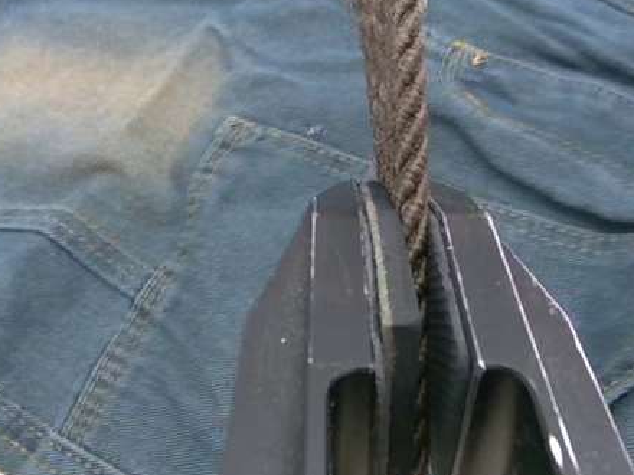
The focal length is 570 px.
What is the distance between the camera and the surface at x=297, y=287 in mm?
roughly 67 mm
What is the distance between the camera and the surface at x=306, y=229 in mm?
roughly 73 mm
What is the distance between the camera and the surface at x=84, y=68 in mm?
roughly 359 mm
What is the distance between the camera and the surface at x=72, y=267 in mm?
roughly 283 mm
